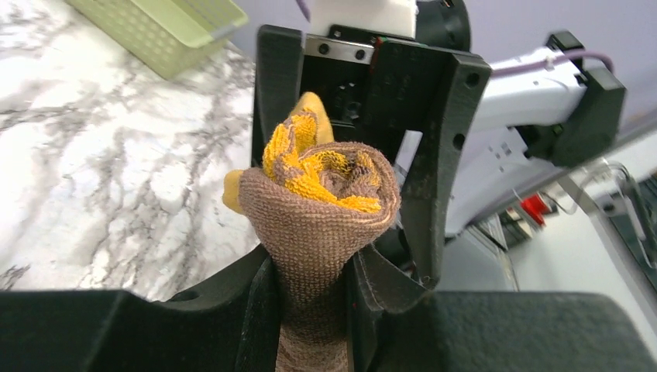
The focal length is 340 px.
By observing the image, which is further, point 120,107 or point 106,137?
point 120,107

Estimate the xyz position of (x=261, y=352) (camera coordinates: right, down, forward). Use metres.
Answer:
(-0.017, 0.040, 0.083)

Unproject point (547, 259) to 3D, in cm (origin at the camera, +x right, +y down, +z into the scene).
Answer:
(150.8, 48.2, 232.7)

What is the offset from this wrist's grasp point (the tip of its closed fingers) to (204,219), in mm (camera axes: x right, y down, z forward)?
(-162, 21, 296)

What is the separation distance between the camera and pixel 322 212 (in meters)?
0.100

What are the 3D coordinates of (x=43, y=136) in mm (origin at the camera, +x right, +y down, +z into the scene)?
(-319, -59, 368)

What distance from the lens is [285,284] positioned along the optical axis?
11.1cm

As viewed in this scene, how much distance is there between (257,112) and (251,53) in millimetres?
609

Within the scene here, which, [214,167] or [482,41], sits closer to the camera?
[214,167]

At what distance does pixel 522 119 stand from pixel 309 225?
1.026 feet

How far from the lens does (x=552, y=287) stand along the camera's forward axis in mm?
2231

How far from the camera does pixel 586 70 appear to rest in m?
0.308

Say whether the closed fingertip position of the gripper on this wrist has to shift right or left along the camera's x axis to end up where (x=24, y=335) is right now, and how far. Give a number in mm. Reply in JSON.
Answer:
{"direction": "left", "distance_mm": 21}

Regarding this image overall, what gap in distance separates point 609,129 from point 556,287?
234.6cm

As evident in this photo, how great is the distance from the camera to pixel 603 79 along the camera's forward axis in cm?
30.1

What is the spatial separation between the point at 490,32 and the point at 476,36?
2.5 cm

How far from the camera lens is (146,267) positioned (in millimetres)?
366

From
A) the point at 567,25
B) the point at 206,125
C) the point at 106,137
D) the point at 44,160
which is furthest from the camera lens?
the point at 567,25

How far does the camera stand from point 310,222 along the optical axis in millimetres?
101

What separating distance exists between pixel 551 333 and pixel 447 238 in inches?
21.07

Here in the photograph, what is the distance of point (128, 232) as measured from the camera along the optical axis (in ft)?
1.229

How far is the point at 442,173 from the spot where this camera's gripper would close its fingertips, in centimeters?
7.9

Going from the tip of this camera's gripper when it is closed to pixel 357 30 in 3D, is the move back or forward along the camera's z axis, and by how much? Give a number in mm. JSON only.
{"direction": "forward", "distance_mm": 32}

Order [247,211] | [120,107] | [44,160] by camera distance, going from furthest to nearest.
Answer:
[120,107]
[44,160]
[247,211]

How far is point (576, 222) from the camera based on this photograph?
2.328 meters

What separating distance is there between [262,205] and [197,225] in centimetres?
36.5
